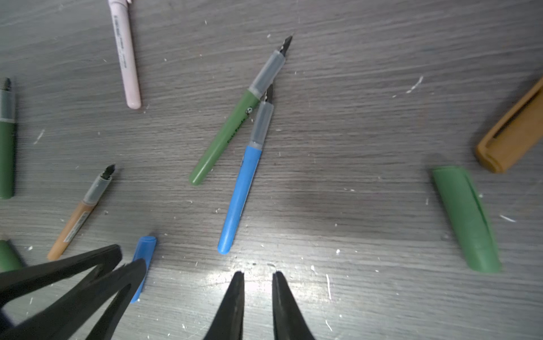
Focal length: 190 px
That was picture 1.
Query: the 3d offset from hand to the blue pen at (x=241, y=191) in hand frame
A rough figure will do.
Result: 16 millimeters to the left, 13 millimeters up and 57 millimeters forward
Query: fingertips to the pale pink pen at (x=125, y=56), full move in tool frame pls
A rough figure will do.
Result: 117 millimeters to the left, 97 millimeters up and 121 millimeters forward
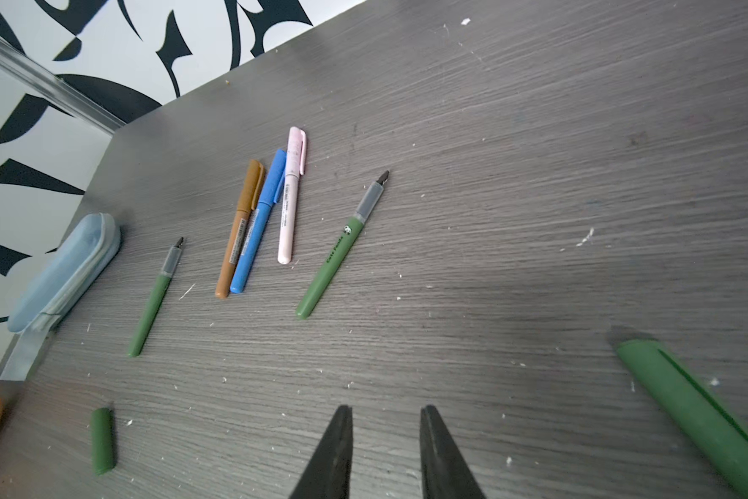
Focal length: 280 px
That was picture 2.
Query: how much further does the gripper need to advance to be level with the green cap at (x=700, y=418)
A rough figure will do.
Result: 8 millimeters
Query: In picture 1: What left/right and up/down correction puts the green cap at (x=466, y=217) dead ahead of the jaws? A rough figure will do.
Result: 114 millimeters to the right and 19 millimeters up
